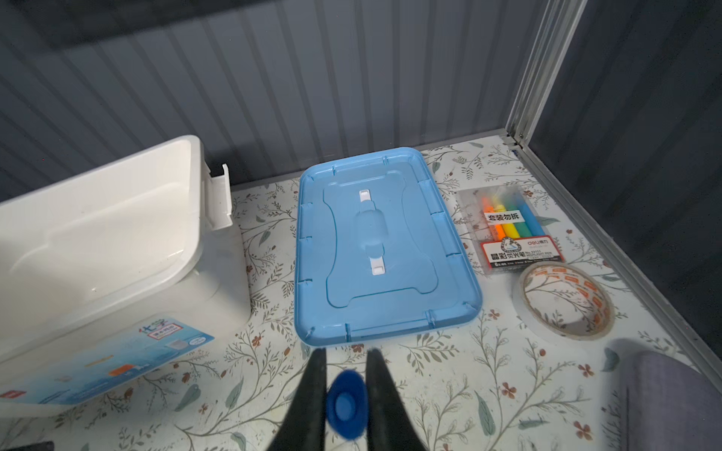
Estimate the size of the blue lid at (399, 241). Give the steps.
Actual size: about 25.1 cm
Edge pixels: (296, 260), (456, 231)
Apparent size = sqrt((456 - 296)^2 + (260 - 231)^2) = 163 px
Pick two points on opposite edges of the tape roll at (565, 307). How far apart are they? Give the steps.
Actual size: about 9.3 cm
Edge pixels: (542, 338), (584, 272)
Apparent size = sqrt((584 - 542)^2 + (338 - 272)^2) = 78 px
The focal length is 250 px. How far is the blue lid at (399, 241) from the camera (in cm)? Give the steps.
Depth = focal length * actual size / apparent size = 250 * 25.1 / 163 = 38.5 cm
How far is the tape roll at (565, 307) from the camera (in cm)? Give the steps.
Depth = focal length * actual size / apparent size = 250 * 9.3 / 78 = 29.8 cm
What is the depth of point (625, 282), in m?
0.310
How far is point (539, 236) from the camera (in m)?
0.345
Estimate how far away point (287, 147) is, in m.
0.536
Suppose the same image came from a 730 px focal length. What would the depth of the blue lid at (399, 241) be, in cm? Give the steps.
Depth = focal length * actual size / apparent size = 730 * 25.1 / 163 = 112.4 cm
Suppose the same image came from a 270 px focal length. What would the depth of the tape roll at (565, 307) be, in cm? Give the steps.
Depth = focal length * actual size / apparent size = 270 * 9.3 / 78 = 32.2 cm
